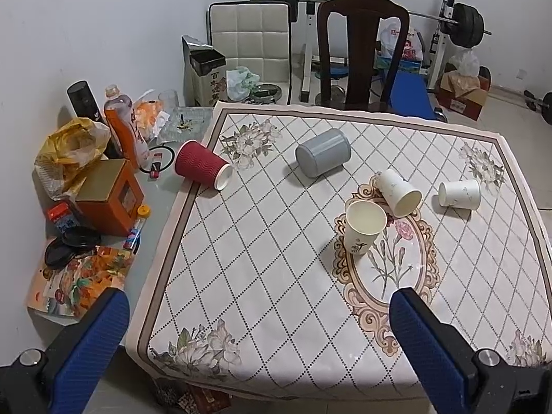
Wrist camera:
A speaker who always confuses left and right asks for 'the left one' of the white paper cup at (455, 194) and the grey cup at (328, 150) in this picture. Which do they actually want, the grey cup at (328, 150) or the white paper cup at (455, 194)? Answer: the white paper cup
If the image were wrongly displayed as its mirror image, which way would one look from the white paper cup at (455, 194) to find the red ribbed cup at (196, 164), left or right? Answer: right
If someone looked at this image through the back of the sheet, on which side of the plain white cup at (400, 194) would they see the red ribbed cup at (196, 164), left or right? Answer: right
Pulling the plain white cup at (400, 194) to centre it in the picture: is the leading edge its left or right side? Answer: left
